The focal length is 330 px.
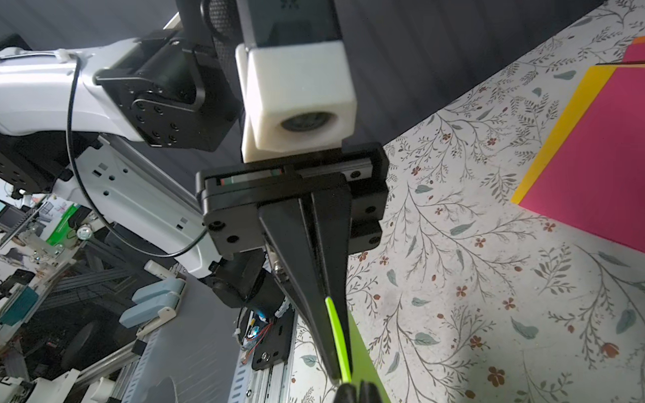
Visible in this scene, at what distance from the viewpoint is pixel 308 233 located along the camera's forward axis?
0.519 ft

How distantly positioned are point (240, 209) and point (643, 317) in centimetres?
31.5

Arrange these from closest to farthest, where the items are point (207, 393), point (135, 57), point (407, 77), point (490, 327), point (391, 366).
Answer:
point (135, 57)
point (490, 327)
point (391, 366)
point (207, 393)
point (407, 77)

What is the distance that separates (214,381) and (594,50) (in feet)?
2.472

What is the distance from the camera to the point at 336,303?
0.143 metres

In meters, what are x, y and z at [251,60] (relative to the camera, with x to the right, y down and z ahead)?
(-0.021, -0.039, 0.105)

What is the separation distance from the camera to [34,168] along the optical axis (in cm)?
38.4

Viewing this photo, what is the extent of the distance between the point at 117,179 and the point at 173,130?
7.94 inches

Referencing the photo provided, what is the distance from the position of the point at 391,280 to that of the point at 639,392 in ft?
0.878

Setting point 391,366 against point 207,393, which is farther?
point 207,393

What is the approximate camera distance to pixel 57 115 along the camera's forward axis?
1.084 ft

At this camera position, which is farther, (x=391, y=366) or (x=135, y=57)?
(x=391, y=366)

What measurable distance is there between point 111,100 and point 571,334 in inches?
16.37

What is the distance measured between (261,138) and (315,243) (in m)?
0.059

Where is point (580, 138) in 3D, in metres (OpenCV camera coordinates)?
(0.307, -0.071, 0.367)

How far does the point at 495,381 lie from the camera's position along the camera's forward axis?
0.931ft

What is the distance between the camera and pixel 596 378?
0.775ft

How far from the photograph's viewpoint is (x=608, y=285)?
0.871 ft

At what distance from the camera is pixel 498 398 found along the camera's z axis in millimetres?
275

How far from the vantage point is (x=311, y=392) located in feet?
1.389

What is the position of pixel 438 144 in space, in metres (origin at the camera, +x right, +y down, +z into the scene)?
(0.198, -0.091, 0.553)

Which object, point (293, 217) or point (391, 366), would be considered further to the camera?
point (391, 366)

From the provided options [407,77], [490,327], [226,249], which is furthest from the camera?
[407,77]
